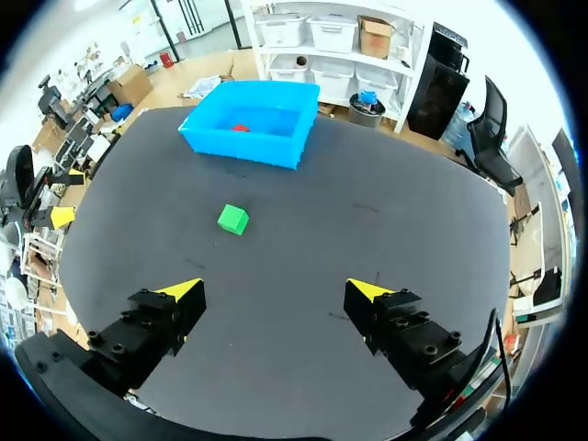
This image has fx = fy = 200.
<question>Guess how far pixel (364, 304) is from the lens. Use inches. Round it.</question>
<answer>Somewhere near 3 in.</answer>
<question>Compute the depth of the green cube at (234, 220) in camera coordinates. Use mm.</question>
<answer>Maybe 255 mm.</answer>
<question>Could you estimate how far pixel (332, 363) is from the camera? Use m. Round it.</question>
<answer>About 0.19 m from the camera.</answer>
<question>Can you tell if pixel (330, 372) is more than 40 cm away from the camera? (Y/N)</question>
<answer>N.</answer>
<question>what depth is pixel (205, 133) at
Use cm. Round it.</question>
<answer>Roughly 28 cm from the viewpoint.</answer>
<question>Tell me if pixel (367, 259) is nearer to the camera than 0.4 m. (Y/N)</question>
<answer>Y.</answer>
